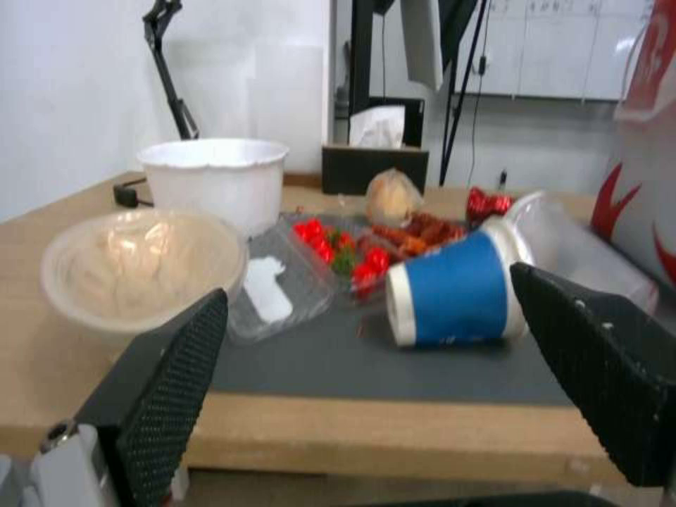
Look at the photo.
### Could you estimate how far point (414, 199) is from the camera in millimeters? Just the number.
549

### Could you estimate how far point (290, 120) is from the camera in millimeters? Just the number.
760

### Could you estimate how far point (394, 443) is from the camera in millimeters? Just the number.
225

### Could you estimate how far point (553, 43) is from the camera in millimeters? Just the number.
2336

### Could you estimate how far point (241, 382) is from the camera in millimeters? Just the number.
265

